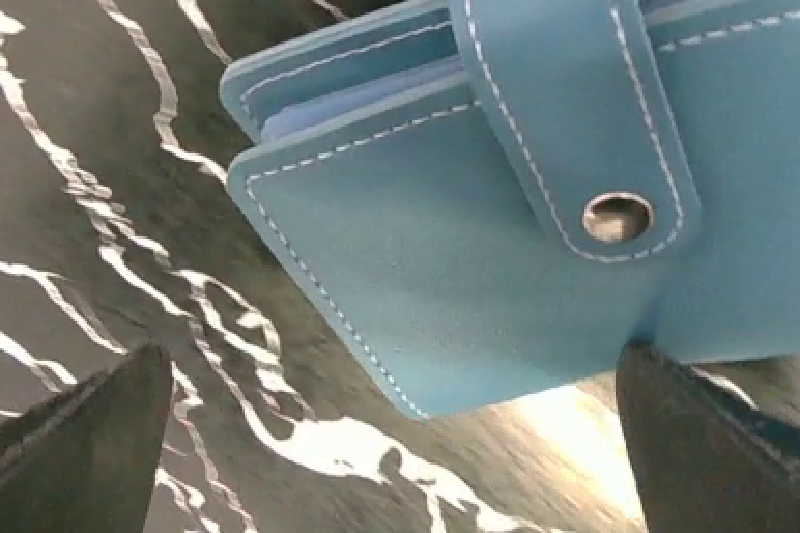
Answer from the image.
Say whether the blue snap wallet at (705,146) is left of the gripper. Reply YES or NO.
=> NO
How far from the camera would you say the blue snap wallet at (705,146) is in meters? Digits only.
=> 0.106
